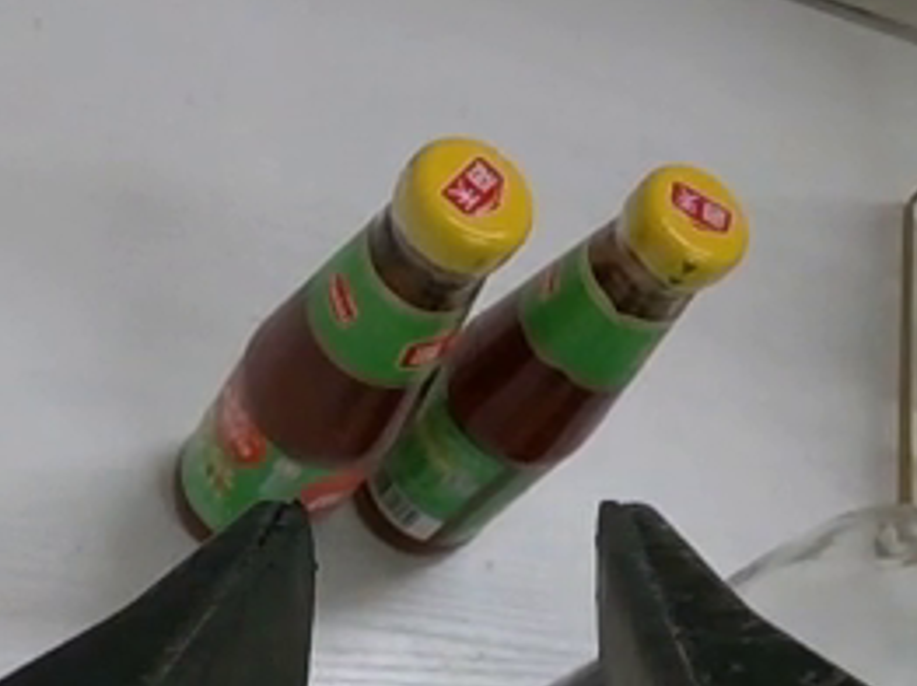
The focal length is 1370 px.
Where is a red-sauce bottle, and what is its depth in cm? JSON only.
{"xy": [323, 390], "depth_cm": 37.1}
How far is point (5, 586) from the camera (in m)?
0.420
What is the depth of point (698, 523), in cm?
55.8
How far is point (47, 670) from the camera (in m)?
0.096
